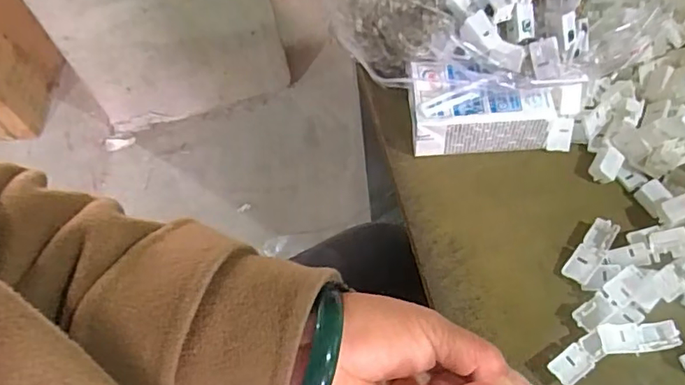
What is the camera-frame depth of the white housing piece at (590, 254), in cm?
39.2
